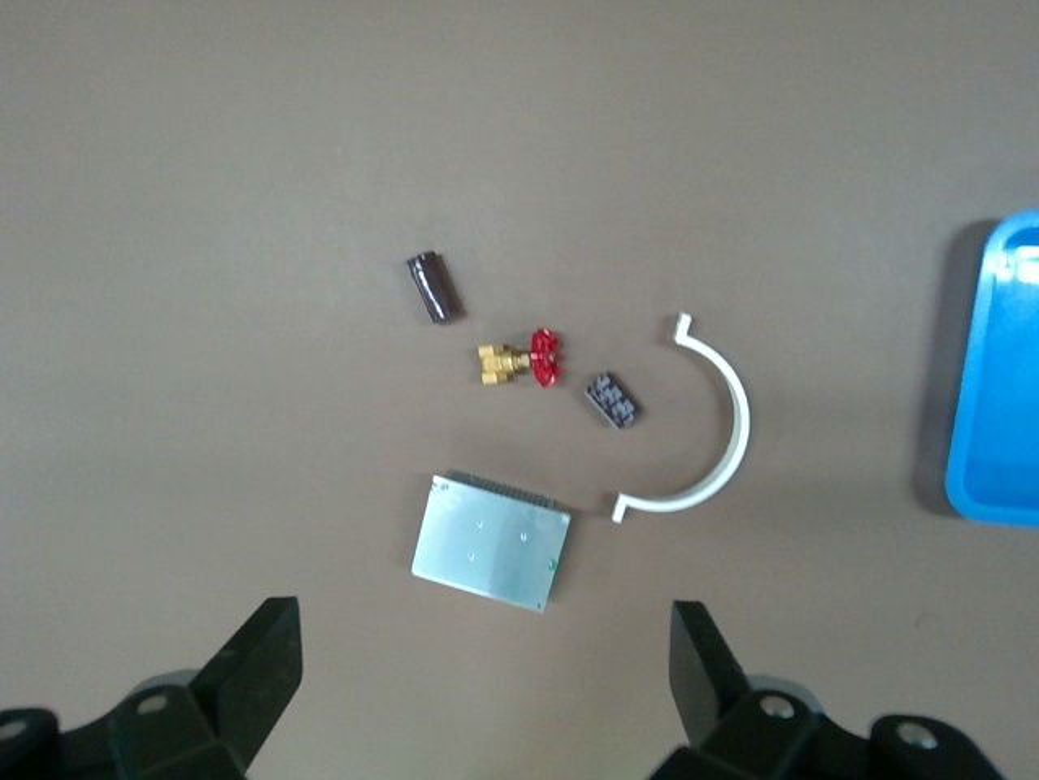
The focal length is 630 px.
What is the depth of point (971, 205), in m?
0.536
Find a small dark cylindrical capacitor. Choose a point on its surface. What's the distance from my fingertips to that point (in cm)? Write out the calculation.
Where the fingertips would meet: pixel (485, 634), depth: about 16.4 cm
Small dark cylindrical capacitor: pixel (427, 268), depth: about 56.4 cm
Forward = object depth - fingertip depth = 56.4 - 16.4 = 40.0 cm
Right of the fingertips: about -7.6 cm
Down from the fingertips: about -17.7 cm
Straight-line distance = sqrt(forward^2 + right^2 + down^2) = sqrt(40.0^2 + (-7.6)^2 + (-17.7)^2) = 44.4 cm
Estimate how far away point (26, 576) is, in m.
0.669
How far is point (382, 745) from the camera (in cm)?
65.7
